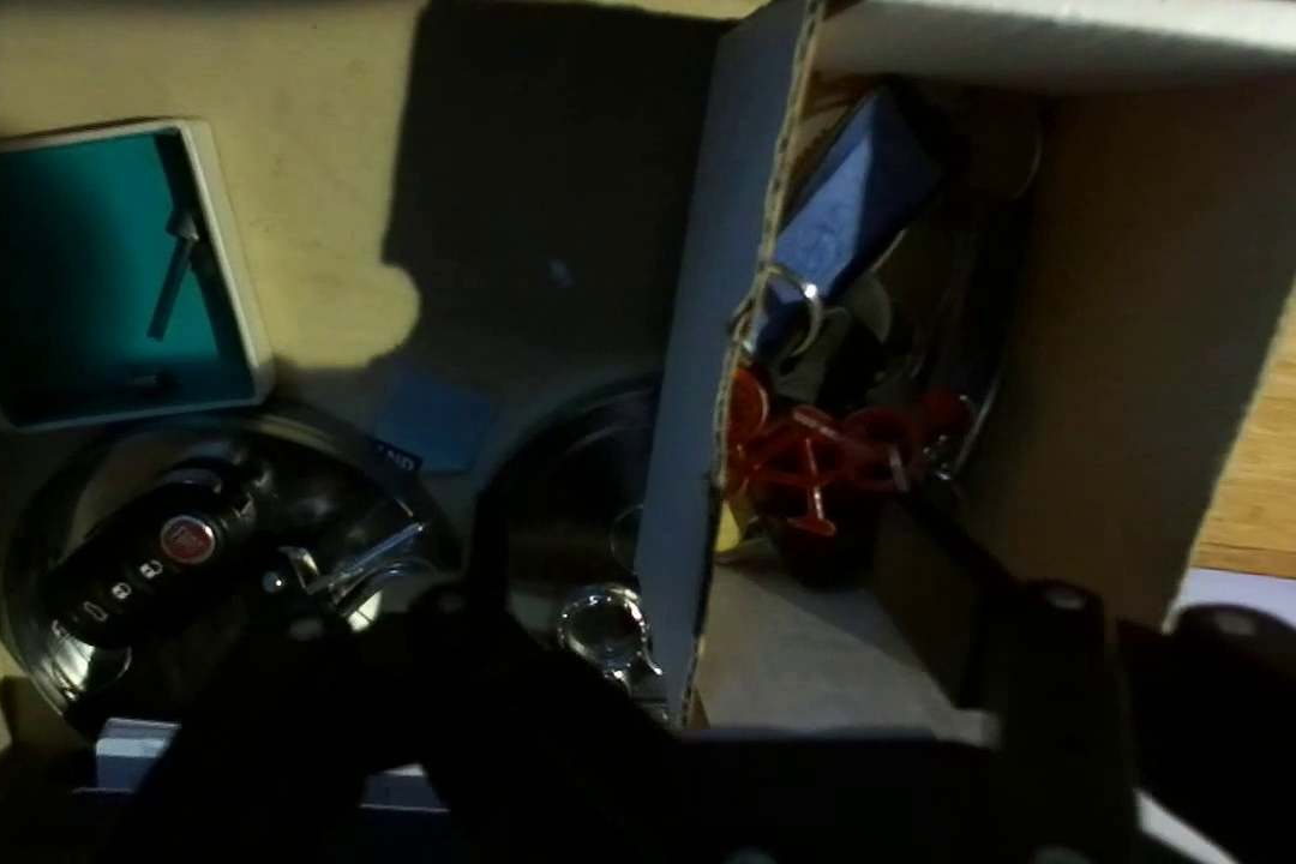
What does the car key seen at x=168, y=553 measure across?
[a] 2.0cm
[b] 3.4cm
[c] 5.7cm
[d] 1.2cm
b
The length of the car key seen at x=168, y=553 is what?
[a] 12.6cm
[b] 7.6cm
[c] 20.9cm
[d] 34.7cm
b
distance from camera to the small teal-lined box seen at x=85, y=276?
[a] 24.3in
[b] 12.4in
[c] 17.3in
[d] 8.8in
d
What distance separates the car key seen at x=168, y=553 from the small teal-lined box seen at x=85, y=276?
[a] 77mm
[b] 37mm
a
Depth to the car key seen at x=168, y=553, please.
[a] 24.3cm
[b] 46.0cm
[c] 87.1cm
a
